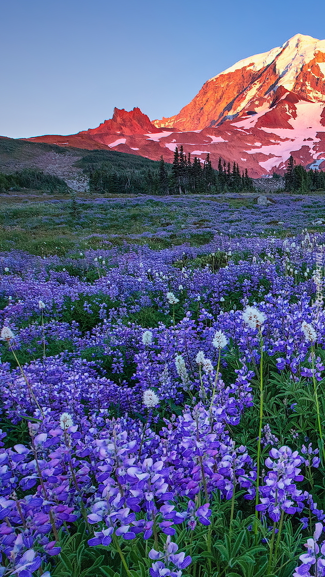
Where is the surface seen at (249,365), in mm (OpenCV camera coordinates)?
(1011, 892, 3410)

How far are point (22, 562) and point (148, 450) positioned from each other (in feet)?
3.74

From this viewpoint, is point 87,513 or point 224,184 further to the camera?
point 224,184

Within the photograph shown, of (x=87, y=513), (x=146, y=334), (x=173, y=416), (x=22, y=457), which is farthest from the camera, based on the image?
(x=146, y=334)

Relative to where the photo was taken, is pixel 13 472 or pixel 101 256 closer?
pixel 13 472

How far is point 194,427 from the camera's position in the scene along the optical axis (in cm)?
159

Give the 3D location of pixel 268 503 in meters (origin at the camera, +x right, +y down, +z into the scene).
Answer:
(0.54, 1.09, 1.48)

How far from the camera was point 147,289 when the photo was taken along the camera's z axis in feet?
25.6

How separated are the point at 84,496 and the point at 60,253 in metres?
13.9

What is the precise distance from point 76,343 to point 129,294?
2621mm

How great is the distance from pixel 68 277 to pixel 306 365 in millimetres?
8299

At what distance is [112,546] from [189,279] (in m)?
6.61

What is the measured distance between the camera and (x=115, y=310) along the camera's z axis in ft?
22.8

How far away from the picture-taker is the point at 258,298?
649 centimetres

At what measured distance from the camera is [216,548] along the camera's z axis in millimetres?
1604

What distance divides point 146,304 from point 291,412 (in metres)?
4.48

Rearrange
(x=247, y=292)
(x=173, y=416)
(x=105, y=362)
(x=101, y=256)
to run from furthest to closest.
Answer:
(x=101, y=256) → (x=247, y=292) → (x=105, y=362) → (x=173, y=416)

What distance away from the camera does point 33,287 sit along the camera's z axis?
7.97 m

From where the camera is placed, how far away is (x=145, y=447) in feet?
6.96

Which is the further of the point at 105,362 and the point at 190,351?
the point at 105,362

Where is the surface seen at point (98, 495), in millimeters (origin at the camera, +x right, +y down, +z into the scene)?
(-350, 1136, 1607)

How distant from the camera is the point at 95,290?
7.89 m

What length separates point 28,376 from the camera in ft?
11.0
